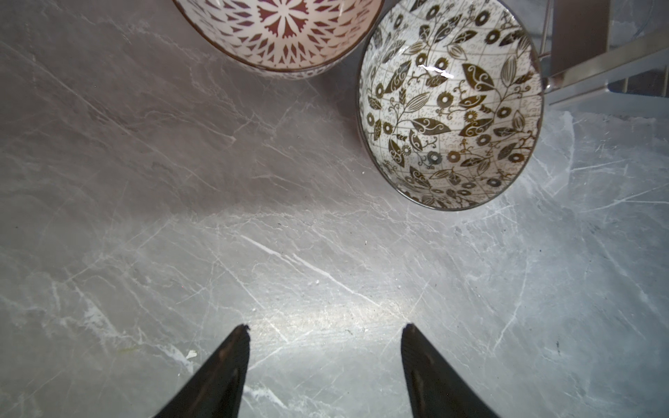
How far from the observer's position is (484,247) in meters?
0.208

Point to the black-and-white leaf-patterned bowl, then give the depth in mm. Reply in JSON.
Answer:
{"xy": [448, 108], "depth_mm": 179}

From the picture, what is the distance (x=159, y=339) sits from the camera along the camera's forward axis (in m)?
0.170

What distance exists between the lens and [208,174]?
0.167 meters

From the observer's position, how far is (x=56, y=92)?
0.149 meters

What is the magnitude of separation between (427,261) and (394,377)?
99mm

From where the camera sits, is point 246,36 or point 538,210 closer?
point 246,36

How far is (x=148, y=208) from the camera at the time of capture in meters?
0.163

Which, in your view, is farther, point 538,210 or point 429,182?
point 538,210

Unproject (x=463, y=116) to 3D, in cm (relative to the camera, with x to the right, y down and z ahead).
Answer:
(10.3, -6.3, 17.7)

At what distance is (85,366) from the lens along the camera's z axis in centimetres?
16.4

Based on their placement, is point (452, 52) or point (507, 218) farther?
point (507, 218)

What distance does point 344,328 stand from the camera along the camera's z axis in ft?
0.629

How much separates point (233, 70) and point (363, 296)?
18.8 centimetres

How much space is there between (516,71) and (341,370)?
9.33 inches

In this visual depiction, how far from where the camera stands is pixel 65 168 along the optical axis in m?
0.153

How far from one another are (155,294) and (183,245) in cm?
3.8

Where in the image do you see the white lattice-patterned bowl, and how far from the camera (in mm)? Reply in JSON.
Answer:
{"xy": [279, 32], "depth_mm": 156}

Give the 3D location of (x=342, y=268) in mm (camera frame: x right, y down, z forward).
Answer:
(12, 47, 188)
